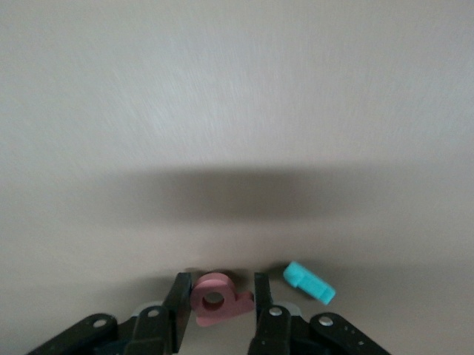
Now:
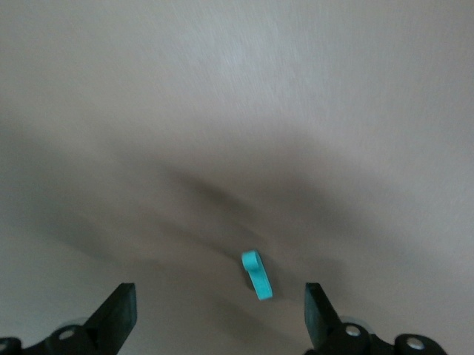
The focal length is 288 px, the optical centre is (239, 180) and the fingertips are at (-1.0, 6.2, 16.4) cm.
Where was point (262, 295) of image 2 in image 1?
[326, 299]
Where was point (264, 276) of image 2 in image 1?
[317, 280]
